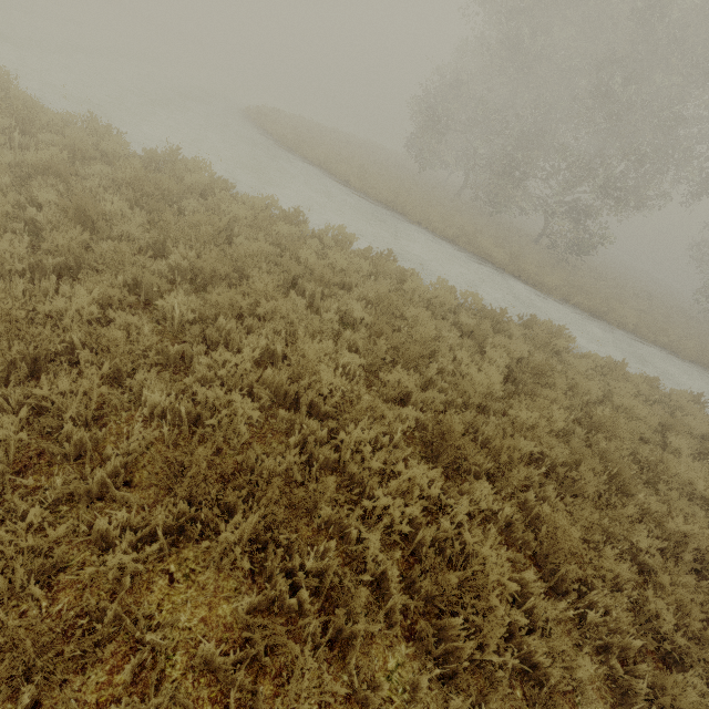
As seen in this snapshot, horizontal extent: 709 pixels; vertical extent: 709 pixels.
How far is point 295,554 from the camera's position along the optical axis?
115 inches

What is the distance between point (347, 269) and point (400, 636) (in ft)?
21.7

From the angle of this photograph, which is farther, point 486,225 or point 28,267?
point 486,225

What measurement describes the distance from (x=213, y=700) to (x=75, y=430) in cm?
223

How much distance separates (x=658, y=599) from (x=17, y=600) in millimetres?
5618

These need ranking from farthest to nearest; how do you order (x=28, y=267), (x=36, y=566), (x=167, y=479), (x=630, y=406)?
(x=630, y=406), (x=28, y=267), (x=167, y=479), (x=36, y=566)

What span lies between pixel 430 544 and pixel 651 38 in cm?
2406

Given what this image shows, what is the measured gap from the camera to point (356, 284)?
7.63 m

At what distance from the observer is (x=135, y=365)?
369 cm

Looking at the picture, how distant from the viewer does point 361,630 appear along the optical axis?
262 cm

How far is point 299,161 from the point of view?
17.4m

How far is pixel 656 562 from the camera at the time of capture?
430cm

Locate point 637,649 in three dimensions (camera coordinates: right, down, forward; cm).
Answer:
(289, 302, 362)

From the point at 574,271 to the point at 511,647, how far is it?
2235 centimetres

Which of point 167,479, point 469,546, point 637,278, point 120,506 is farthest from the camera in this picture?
point 637,278

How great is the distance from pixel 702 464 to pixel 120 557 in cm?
951

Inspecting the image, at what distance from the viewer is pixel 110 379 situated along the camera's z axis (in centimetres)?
377

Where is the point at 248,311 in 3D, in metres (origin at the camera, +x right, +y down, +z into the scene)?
(-1.52, -0.61, 5.11)

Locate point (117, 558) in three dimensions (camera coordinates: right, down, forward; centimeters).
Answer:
(-155, 134, 232)

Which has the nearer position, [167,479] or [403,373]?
[167,479]

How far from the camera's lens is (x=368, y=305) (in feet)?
24.1

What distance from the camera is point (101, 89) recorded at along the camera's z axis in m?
14.1

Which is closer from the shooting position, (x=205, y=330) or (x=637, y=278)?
(x=205, y=330)
